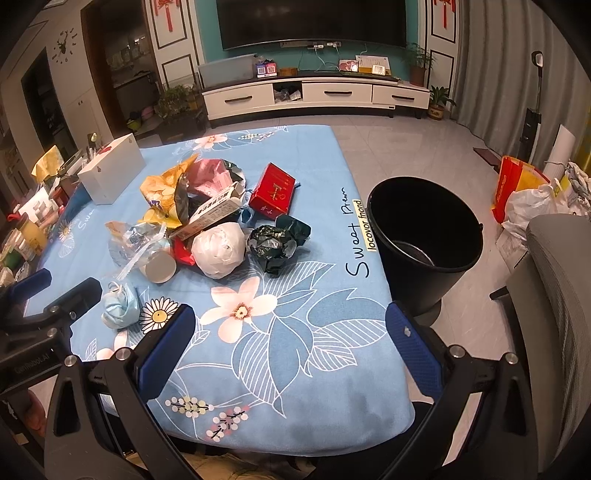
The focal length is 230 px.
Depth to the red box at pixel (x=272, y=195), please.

33.9 cm.

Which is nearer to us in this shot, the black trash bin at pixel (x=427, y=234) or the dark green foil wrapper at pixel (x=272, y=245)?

The dark green foil wrapper.

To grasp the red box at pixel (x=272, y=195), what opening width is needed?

5.9 cm.

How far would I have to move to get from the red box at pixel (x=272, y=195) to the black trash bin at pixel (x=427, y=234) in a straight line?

35.2 cm.

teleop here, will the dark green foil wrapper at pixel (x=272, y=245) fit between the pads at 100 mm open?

Yes.

